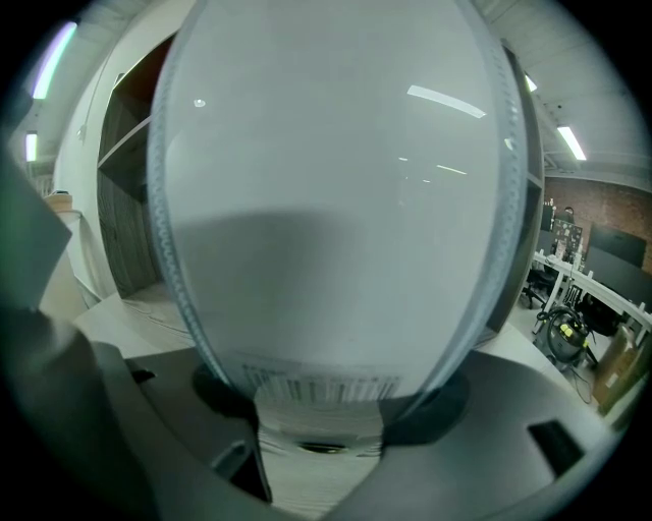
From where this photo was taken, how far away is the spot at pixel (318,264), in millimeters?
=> 289 millimeters
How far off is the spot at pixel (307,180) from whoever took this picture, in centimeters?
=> 23.6 centimeters
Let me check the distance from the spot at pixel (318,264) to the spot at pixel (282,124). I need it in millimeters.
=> 252 millimeters
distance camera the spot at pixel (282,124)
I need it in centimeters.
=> 19.7 centimeters
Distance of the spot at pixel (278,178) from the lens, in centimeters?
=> 23.6 centimeters
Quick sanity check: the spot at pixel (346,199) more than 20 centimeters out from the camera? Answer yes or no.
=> Yes
